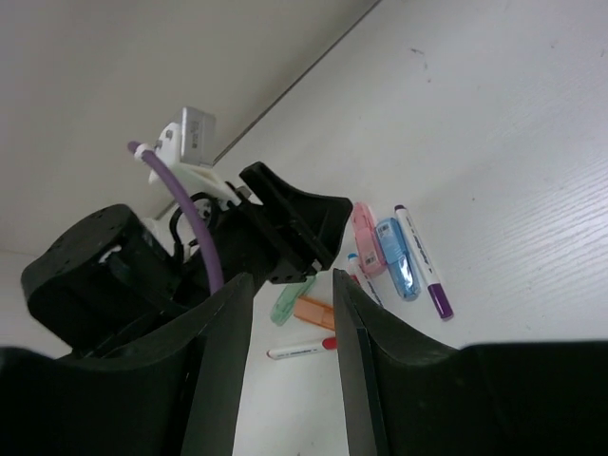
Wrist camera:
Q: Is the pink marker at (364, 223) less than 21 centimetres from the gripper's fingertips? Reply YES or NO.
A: NO.
